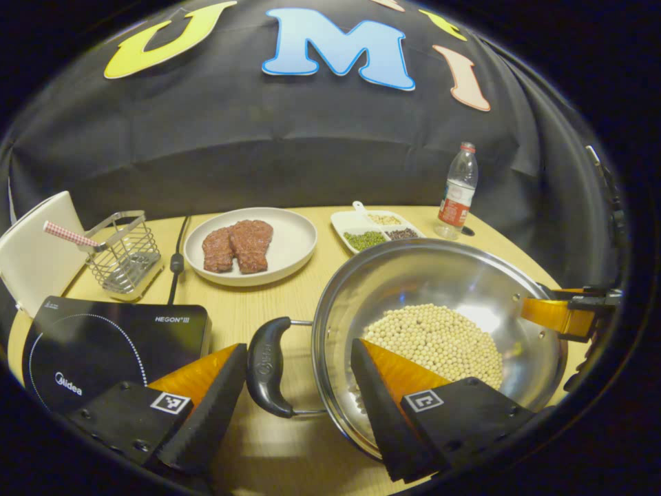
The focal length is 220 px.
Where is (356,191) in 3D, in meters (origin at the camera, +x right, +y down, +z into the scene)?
(0.058, -0.136, 0.459)

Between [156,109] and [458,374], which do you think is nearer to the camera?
[458,374]

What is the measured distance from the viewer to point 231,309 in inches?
8.17

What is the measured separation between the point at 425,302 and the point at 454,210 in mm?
237

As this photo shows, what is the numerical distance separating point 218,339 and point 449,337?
229mm

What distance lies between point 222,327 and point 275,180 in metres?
0.332

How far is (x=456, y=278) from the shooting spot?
0.756 feet

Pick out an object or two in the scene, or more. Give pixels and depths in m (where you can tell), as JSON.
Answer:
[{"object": "pot", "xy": [439, 324], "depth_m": 0.202}, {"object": "wire basket", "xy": [123, 252]}, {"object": "black induction cooktop", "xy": [96, 344]}, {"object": "plate", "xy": [250, 244], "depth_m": 0.292}]

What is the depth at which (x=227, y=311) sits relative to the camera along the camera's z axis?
204 millimetres

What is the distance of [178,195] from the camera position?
0.365m

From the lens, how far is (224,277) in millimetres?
219

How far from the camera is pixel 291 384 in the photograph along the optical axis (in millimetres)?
150

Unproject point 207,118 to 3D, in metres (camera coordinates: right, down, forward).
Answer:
(-0.220, -0.286, 0.302)

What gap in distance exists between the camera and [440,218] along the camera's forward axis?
39.8 centimetres

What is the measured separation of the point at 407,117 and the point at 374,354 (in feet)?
1.586

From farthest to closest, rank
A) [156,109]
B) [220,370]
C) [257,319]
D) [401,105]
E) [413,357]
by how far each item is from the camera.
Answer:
[401,105], [156,109], [257,319], [413,357], [220,370]

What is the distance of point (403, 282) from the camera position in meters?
0.228

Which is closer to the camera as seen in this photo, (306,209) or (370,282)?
(370,282)
